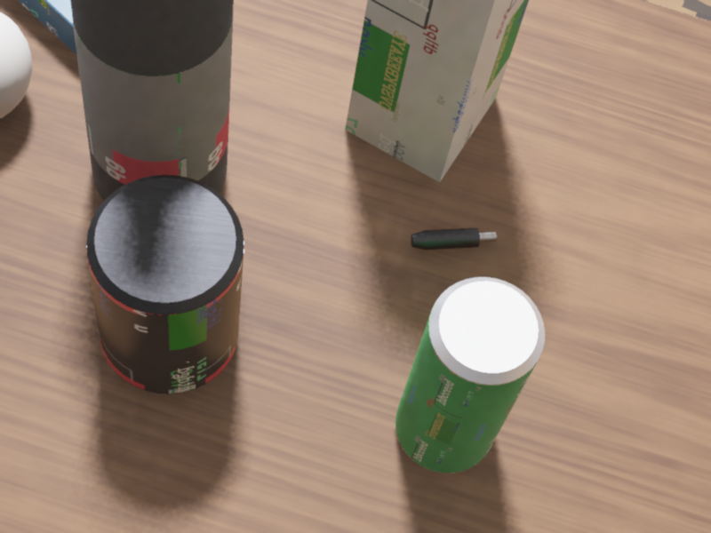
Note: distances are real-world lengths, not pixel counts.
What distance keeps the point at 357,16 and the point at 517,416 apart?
26.9 centimetres

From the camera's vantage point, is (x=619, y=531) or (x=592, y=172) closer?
(x=619, y=531)

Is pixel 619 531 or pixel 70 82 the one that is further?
pixel 70 82

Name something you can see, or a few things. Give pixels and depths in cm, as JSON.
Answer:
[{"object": "plug", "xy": [451, 238], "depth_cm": 82.0}]

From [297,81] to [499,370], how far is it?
0.28 meters

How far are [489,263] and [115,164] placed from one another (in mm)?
215

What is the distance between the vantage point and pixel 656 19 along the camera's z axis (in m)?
0.91

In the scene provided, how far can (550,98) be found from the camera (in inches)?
34.67

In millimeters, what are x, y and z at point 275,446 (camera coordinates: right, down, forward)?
(-41, 94, 768)

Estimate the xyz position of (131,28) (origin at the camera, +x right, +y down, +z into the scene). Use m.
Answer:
(-0.099, -0.105, 0.651)

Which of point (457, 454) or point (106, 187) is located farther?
point (106, 187)

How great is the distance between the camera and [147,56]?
66.9cm

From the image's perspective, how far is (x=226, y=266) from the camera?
0.69 m

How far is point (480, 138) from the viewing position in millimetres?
863

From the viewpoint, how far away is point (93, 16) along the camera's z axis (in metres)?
0.66

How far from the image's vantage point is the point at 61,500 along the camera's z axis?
744mm

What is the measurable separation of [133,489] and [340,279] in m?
0.16

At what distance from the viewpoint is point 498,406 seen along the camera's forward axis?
26.89 inches
